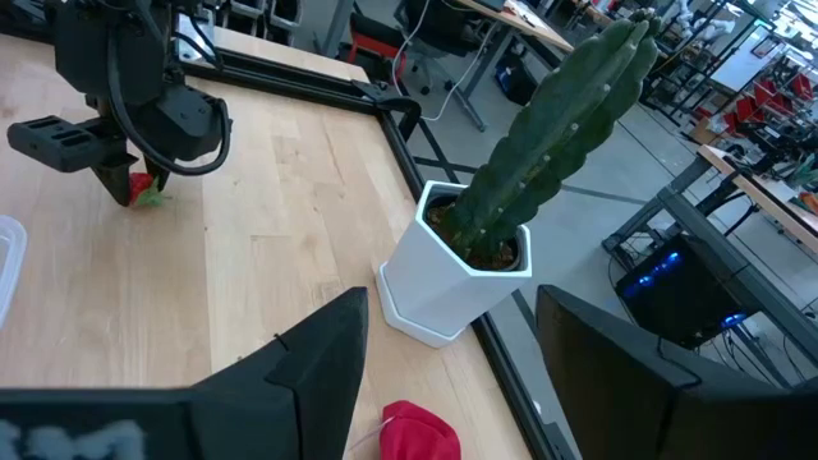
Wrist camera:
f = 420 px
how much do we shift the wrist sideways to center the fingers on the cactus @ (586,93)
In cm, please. right by 12.1 cm
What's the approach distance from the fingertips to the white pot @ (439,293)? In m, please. ~0.261 m
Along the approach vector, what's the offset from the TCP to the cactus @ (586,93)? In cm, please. ~23.2 cm
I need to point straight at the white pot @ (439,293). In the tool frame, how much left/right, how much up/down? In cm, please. right by 1.6 cm, down by 14.1 cm
